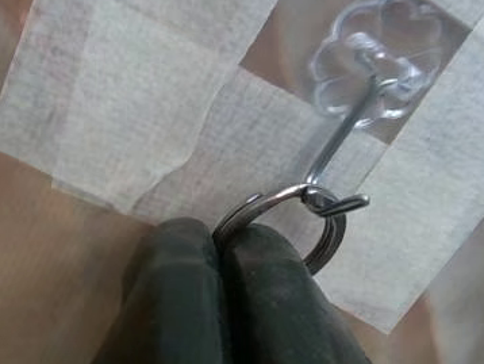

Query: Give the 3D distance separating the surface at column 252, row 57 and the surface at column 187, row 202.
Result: distance from the surface at column 252, row 57 to the surface at column 187, row 202 is roughly 0.028 m
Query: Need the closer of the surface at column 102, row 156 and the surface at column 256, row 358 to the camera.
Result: Looking at the surface at column 102, row 156 and the surface at column 256, row 358, what sits nearer the lens is the surface at column 256, row 358.
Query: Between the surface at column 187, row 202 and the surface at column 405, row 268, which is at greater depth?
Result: Depth comparison of the surface at column 187, row 202 and the surface at column 405, row 268: the farther is the surface at column 405, row 268.
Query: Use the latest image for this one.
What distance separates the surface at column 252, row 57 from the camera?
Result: The camera is separated from the surface at column 252, row 57 by 0.092 m.
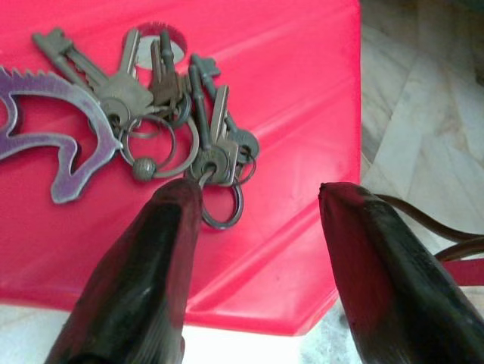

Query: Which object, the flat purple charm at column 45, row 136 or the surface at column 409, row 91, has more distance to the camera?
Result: Of the flat purple charm at column 45, row 136 and the surface at column 409, row 91, the more remote from the camera is the surface at column 409, row 91.
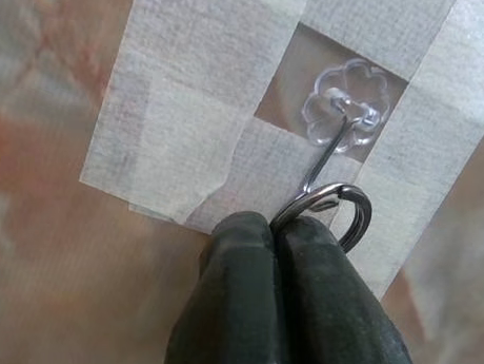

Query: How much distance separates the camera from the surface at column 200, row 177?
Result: The distance between the lens and the surface at column 200, row 177 is 0.106 m.
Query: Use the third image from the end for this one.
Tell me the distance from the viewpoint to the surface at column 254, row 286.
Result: The surface at column 254, row 286 sits 0.090 m from the camera.
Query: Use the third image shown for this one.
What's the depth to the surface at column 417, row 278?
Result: Seen from the camera, the surface at column 417, row 278 lies at a depth of 0.140 m.
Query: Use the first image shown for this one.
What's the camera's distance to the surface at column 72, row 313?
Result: The surface at column 72, row 313 is at a depth of 0.107 m.
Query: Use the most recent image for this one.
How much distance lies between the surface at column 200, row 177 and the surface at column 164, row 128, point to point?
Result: The 3D distance between the surface at column 200, row 177 and the surface at column 164, row 128 comes to 0.015 m.
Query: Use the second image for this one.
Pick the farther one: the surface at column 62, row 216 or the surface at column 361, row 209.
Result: Looking at the surface at column 62, row 216 and the surface at column 361, row 209, the one further back is the surface at column 62, row 216.
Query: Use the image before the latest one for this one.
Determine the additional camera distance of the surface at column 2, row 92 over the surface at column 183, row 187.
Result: The camera's distance to the surface at column 2, row 92 is greater than its distance to the surface at column 183, row 187 by 0.030 m.
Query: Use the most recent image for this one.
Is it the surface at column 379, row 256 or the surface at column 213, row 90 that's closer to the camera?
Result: Comparing the surface at column 379, row 256 and the surface at column 213, row 90, the smaller distance from the camera belongs to the surface at column 213, row 90.
